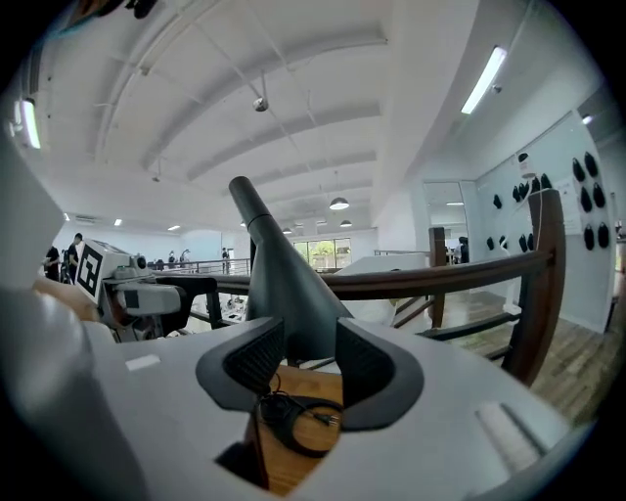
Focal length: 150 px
**Question:** What's the depth of the spot at pixel (409, 194) in this frame?
**Answer:** approx. 2.57 meters

**Question:** how far between the spot at pixel (402, 237) and the spot at pixel (336, 182)
**Answer:** approx. 3.02 meters

**Question:** i need the depth for the spot at pixel (213, 153)
**Answer:** approx. 3.08 meters

**Question:** Let me know the depth of the spot at pixel (336, 182).
**Answer:** approx. 5.04 meters

**Question:** I want to know how far the spot at pixel (350, 271) is from the camera.
**Answer:** approx. 1.88 meters

**Question:** What's the depth to the spot at pixel (421, 261)?
**Answer:** approx. 1.64 meters

**Question:** The spot at pixel (432, 307) is it farther from camera than the spot at pixel (402, 237)? Write 1 for yes and 0 for no.
**Answer:** 0

